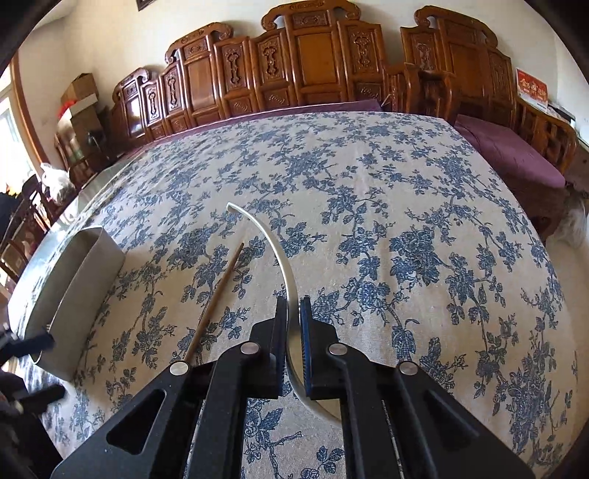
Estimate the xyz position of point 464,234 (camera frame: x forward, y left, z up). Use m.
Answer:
(0.182, -0.173, 0.014)

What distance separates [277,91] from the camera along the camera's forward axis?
3.270 ft

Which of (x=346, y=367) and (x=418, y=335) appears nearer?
(x=346, y=367)

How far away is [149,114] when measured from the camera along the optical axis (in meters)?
1.211

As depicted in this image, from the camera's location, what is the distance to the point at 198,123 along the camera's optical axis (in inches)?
47.05

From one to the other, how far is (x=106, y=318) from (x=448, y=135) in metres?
0.646

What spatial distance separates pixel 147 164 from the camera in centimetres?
52.0

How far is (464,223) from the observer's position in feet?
0.625

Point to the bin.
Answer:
(81, 276)

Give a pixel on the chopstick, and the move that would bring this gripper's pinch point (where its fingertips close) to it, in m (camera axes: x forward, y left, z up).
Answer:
(214, 298), offset (0.057, 0.070, -0.007)

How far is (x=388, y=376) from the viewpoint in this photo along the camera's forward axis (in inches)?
2.68

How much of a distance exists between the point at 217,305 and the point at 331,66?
1.200m

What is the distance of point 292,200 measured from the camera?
26.0cm

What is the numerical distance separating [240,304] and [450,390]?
0.173 m

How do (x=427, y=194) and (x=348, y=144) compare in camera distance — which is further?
(x=348, y=144)

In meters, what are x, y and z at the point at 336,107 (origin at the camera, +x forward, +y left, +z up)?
(0.885, -0.198, 0.649)

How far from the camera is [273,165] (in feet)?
1.076

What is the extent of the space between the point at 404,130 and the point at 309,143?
198mm

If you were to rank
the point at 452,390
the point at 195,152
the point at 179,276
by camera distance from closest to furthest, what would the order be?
the point at 452,390 → the point at 179,276 → the point at 195,152
